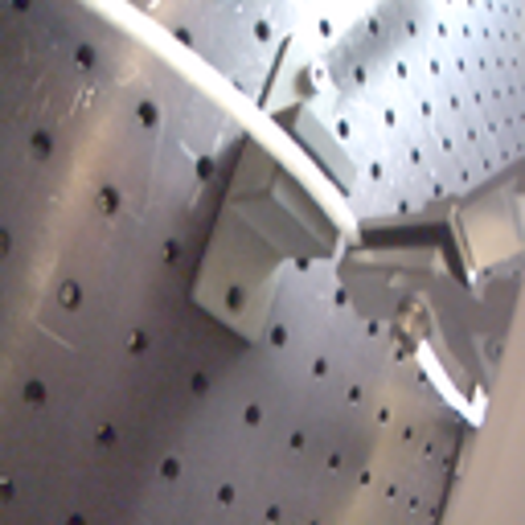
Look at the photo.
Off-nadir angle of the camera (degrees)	35 deg
